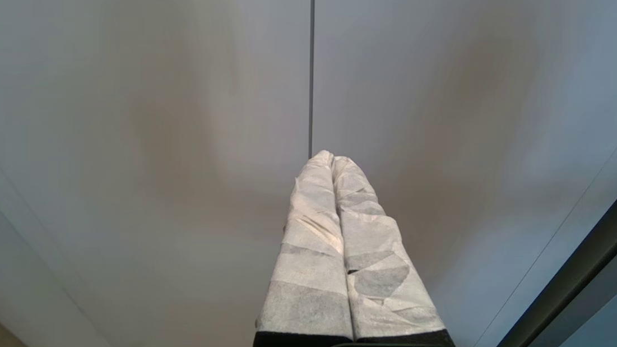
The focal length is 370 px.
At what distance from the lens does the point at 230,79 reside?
46.4 cm

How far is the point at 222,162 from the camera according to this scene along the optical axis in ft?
1.810

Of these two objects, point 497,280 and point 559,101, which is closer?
point 559,101

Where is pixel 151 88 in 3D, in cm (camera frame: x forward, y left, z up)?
(46.7, 20.2, 10.9)

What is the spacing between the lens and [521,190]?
61.7cm

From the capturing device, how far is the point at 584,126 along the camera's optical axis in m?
0.538

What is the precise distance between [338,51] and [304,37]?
0.045 m

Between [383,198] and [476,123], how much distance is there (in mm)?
184

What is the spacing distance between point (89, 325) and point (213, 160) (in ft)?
2.120

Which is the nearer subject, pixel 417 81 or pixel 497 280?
pixel 417 81

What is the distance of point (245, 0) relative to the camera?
405mm

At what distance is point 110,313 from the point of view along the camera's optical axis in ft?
2.750

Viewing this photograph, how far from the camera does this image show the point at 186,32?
0.424m

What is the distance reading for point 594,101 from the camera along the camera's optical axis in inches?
20.12

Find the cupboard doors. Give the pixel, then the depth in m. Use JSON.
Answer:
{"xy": [164, 150], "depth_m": 0.531}

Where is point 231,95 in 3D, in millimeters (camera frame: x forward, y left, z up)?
(478, 101, 102)

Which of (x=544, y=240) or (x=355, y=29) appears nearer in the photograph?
(x=355, y=29)

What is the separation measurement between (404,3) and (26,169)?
1.918 ft
